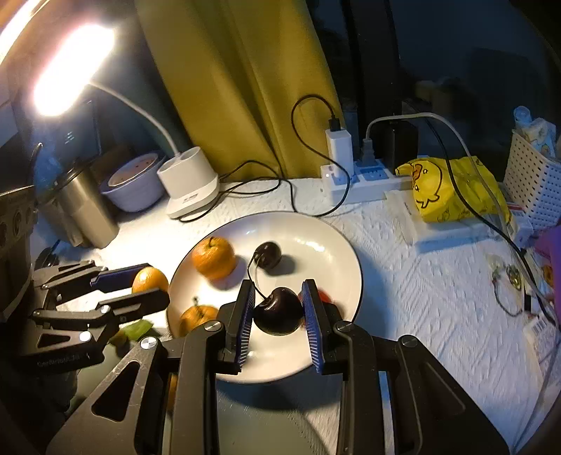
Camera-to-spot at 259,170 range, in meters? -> 0.37
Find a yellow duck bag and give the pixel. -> 452,191
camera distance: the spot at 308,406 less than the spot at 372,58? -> yes
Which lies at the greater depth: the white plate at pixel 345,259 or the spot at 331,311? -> white plate at pixel 345,259
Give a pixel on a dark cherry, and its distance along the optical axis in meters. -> 279,310, 0.10 meters
